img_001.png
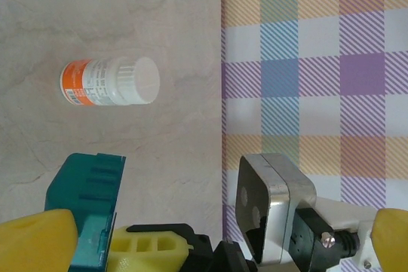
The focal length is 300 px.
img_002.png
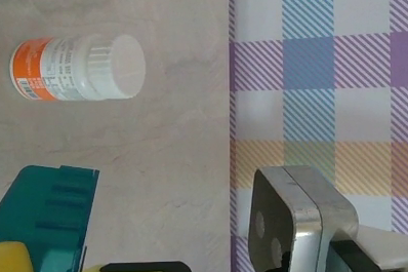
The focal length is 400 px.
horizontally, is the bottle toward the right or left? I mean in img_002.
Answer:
Left
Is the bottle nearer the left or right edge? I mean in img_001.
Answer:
Left
